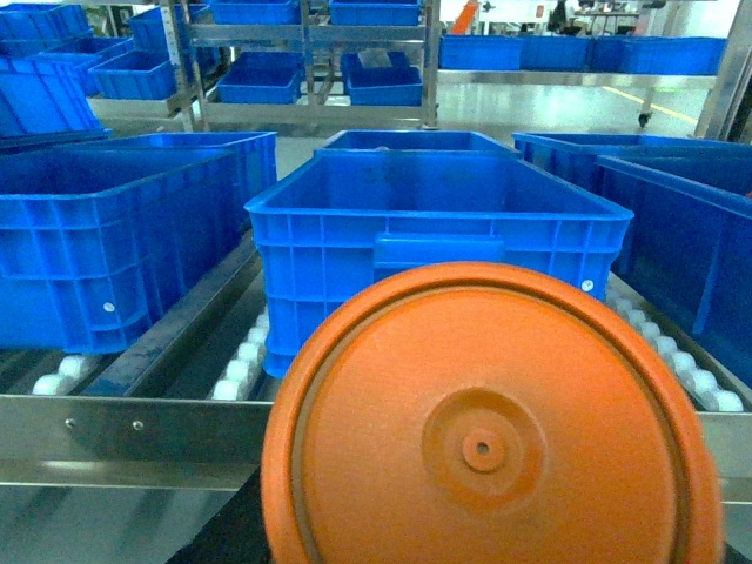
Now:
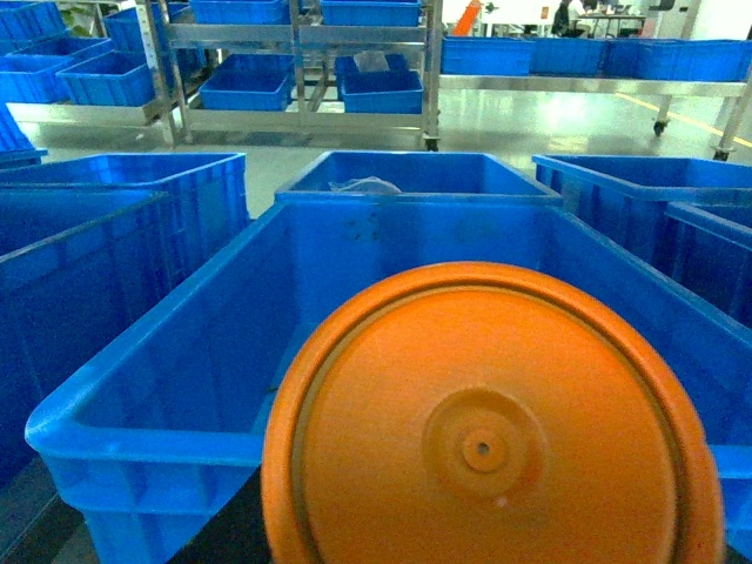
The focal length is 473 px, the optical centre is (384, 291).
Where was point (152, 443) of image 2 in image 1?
[302, 210]
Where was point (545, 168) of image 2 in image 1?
[521, 142]
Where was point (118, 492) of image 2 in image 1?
[284, 236]
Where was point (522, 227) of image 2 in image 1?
[492, 172]
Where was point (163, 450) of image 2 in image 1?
[308, 210]
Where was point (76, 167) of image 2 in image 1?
[140, 141]
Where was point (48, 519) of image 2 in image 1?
[199, 322]
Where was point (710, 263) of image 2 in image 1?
[622, 194]
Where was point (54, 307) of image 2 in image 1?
[183, 210]
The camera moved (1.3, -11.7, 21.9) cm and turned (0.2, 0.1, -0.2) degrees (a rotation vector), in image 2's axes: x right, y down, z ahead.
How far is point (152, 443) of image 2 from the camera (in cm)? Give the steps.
Same point in image 1: (302, 210)
Lens distortion: small
Without the rotation = (302, 210) rotated by (-0.2, -0.1, 0.2) degrees = (301, 211)
Disparity in y = 211 - 443 = -232 px
Pixels from centre = 211 - 291 = -80 px
Depth = (focal length * move down - pixels from centre * move ahead) / disparity = (473 * (-11.7) - (-80) * 21.9) / (-232) = (-5534.1 - (-1752)) / (-232) = -3782.1 / (-232) = 16.3 cm
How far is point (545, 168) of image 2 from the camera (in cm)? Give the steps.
Same point in image 1: (521, 142)
Lens distortion: small
Without the rotation = (521, 142) rotated by (-0.2, -0.1, 0.2) degrees = (520, 144)
Disparity in x = 520 - 545 = -25 px
Pixels from centre = 520 - 384 = 136 px
Depth = (focal length * move right - pixels from centre * move ahead) / disparity = (473 * 1.3 - 136 * 21.9) / (-25) = (614.9 - 2978.4) / (-25) = -2363.5 / (-25) = 94.5 cm
